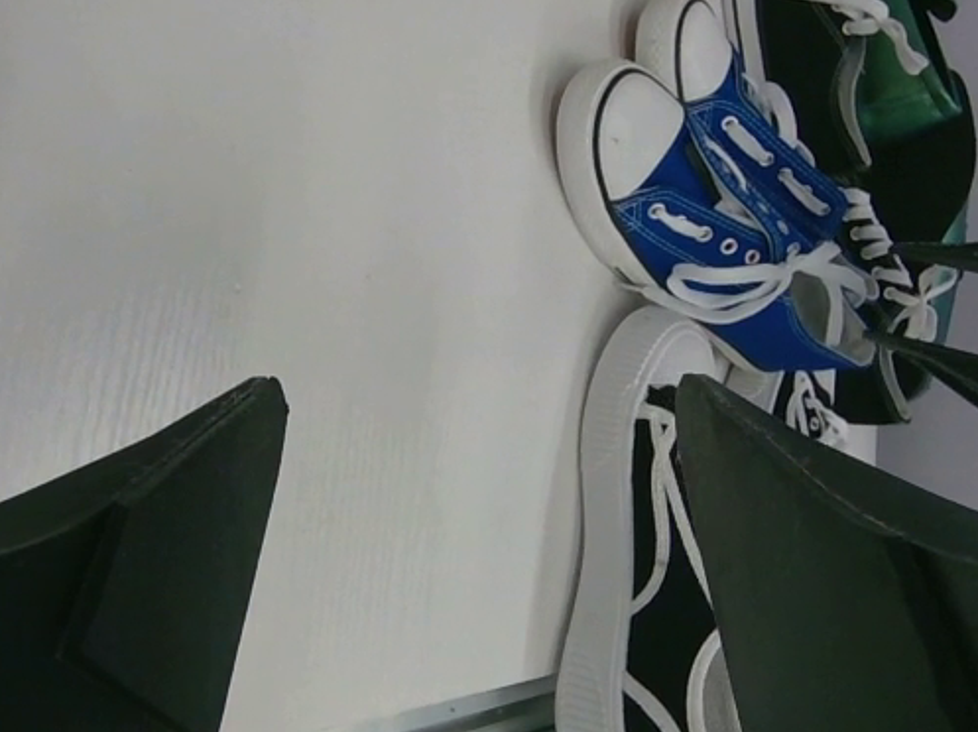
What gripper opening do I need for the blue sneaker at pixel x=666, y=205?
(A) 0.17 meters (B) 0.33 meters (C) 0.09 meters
C
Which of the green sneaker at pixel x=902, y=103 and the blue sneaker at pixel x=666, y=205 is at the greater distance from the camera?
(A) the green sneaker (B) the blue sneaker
A
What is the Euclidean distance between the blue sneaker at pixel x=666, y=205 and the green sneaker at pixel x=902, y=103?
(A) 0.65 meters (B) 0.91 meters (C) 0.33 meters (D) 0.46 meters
C
